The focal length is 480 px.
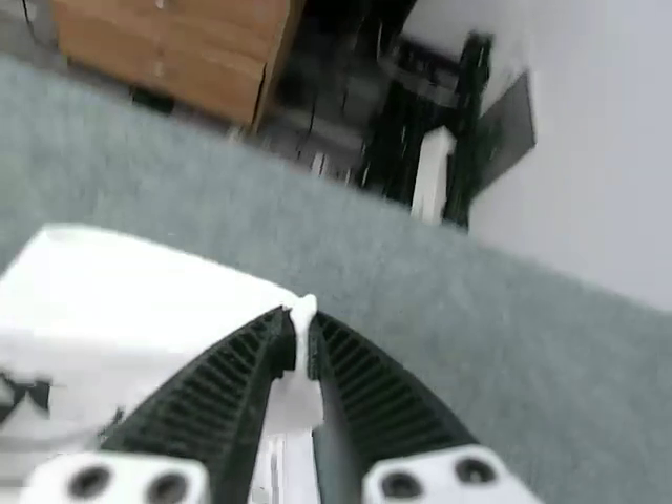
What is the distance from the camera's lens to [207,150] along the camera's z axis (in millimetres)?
358

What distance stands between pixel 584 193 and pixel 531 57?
47.5 centimetres

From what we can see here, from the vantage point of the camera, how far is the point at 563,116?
869 mm

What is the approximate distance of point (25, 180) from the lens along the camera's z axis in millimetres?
315

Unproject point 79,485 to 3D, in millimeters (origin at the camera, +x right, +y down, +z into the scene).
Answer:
(-38, 36, 72)

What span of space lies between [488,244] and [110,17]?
99.3cm

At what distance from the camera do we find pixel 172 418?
88 mm

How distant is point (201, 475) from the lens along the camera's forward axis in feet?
0.239

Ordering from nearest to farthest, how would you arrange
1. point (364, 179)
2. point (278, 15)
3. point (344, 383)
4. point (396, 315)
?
point (344, 383), point (396, 315), point (278, 15), point (364, 179)

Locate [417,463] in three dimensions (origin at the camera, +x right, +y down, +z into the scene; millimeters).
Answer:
(14, 34, 76)

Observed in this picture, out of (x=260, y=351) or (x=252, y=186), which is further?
(x=252, y=186)

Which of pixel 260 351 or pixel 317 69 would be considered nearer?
pixel 260 351

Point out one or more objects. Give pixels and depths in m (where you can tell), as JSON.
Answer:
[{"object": "white shirt", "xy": [126, 306]}, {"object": "wooden cabinet", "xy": [169, 53], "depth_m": 1.083}]

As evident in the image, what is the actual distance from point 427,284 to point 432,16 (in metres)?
1.297

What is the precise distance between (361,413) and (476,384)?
270mm

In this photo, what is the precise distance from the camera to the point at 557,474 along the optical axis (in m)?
0.324

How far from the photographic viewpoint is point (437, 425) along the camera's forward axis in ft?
0.285

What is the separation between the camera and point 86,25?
1047 mm
